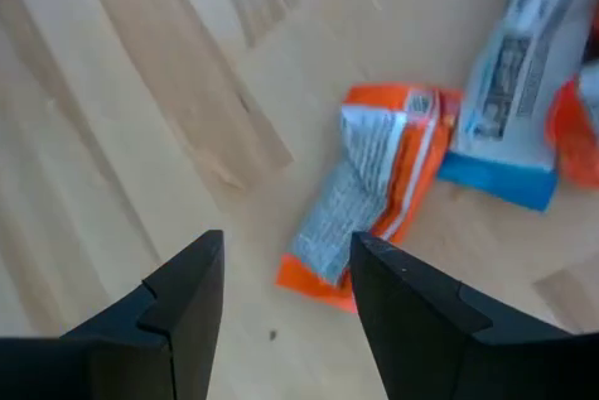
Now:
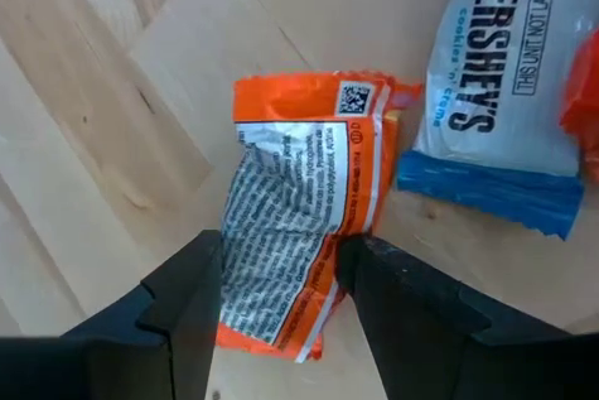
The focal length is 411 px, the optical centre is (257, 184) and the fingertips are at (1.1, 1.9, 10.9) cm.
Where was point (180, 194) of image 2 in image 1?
[264, 176]
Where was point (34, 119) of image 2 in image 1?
[142, 107]
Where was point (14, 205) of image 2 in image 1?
[111, 174]
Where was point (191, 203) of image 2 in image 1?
[272, 183]
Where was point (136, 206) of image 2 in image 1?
[225, 182]
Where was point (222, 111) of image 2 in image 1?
[308, 116]
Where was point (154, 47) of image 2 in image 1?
[256, 65]
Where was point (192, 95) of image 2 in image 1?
[283, 102]
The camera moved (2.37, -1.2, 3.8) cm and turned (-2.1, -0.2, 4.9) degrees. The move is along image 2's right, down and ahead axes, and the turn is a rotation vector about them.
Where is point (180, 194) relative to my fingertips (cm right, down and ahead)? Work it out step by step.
In image 1: (264, 176)
Lens distortion: small
With the camera's turn undone = (264, 176) rotated by (2.1, 0.2, -4.9) degrees = (264, 160)
Shift in x = 264 - 180 = 84 px
Pixels from centre = 264 - 257 = 7 px
Depth = (focal length * move right - pixels from centre * move ahead) / shift = (411 * 2.37 - 7 * 3.8) / 84 = (974.07 - 26.6) / 84 = 947.47 / 84 = 11.3 cm
Right of the camera = (x - centre x) * depth / focal length = (180 - 257) * 11.3 / 411 = -2.1 cm
Down from the camera = (y - centre y) * depth / focal length = (194 - 184) * 11.3 / 411 = 0.3 cm
From the fingertips = (right, down, depth) - fingertips = (-2.1, 0.3, 11.3) - (1.1, 1.9, 10.9) = (-3.2, -1.6, 0.4) cm
Between the fingers? maybe
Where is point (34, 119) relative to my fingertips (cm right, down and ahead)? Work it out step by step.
In image 1: (142, 107)
Lens distortion: small
With the camera's turn undone = (142, 107) rotated by (2.1, 0.2, -4.9) degrees = (136, 102)
Shift in x = 136 - 34 = 102 px
Pixels from centre = 136 - 257 = -121 px
Depth = (focal length * move right - pixels from centre * move ahead) / shift = (411 * 2.37 - (-121) * 3.8) / 102 = (974.07 - (-459.8)) / 102 = 1433.87 / 102 = 14.1 cm
Right of the camera = (x - centre x) * depth / focal length = (34 - 257) * 14.1 / 411 = -7.7 cm
Down from the camera = (y - centre y) * depth / focal length = (119 - 184) * 14.1 / 411 = -2.2 cm
From the fingertips = (right, down, depth) - fingertips = (-7.7, -2.2, 14.1) - (1.1, 1.9, 10.9) = (-8.8, -4.1, 3.2) cm
Between the fingers? no
